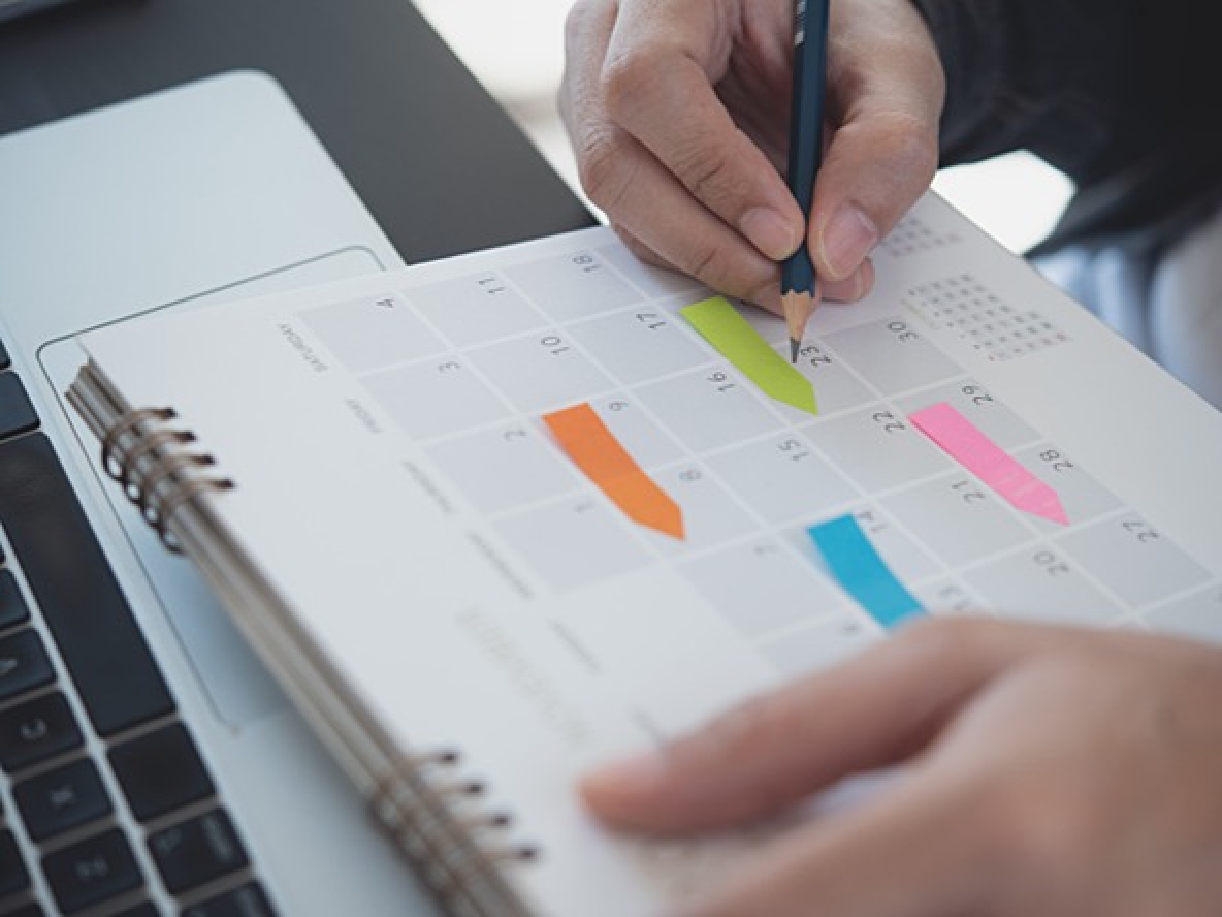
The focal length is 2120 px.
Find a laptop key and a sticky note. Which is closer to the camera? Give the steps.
Laptop key: at (159, 771), depth ≈ 41.8 cm
Sticky note: at (989, 461), depth ≈ 46.7 cm
Comparison: 41.8 < 46.7
Answer: laptop key
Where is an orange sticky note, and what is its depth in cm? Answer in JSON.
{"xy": [614, 469], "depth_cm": 45.0}
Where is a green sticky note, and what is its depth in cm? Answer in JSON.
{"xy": [750, 352], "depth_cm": 49.2}
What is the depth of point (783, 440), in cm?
46.5
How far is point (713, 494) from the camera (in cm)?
44.8
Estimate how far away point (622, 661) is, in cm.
40.5
